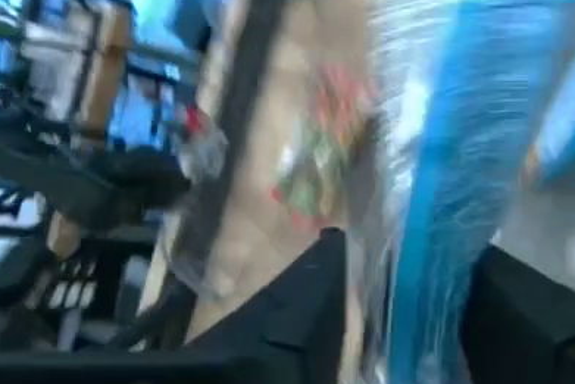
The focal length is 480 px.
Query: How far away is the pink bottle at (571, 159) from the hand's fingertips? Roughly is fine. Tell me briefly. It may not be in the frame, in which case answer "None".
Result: None
